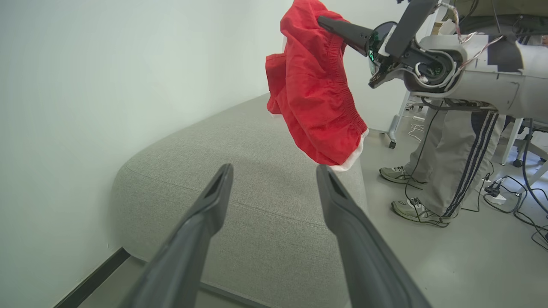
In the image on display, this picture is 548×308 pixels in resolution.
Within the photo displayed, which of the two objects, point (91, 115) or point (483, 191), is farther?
point (483, 191)

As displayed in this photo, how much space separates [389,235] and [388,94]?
1322 mm

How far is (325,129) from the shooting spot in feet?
0.983

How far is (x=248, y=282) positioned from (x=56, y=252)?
398 mm

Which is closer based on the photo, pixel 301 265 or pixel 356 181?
pixel 301 265

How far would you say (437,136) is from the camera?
0.930 metres

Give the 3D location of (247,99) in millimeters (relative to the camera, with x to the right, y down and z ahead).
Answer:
(-150, -339, 1097)

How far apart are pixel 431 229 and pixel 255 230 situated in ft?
2.913

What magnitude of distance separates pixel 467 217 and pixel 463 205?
9.4cm

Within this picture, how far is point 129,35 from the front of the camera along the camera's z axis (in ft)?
1.416

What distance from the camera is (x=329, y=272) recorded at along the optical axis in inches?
14.29

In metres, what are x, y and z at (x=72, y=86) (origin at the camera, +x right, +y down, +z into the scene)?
(-0.373, -0.140, 0.355)

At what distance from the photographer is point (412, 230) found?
0.856 metres

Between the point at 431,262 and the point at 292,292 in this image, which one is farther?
the point at 431,262

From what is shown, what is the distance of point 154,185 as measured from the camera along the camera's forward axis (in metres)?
0.402

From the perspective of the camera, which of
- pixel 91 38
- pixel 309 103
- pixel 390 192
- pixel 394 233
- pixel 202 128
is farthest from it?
pixel 390 192

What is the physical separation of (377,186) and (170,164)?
1.056 metres

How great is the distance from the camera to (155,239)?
42.5cm

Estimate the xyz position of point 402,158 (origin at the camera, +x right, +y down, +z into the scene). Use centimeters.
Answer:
(93.6, -3.4, 151.9)

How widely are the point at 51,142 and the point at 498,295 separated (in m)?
1.254

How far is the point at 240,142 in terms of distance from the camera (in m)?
0.522

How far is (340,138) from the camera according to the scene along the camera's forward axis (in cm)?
30.2

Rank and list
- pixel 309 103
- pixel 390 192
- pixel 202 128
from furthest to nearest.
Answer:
pixel 390 192 > pixel 202 128 > pixel 309 103
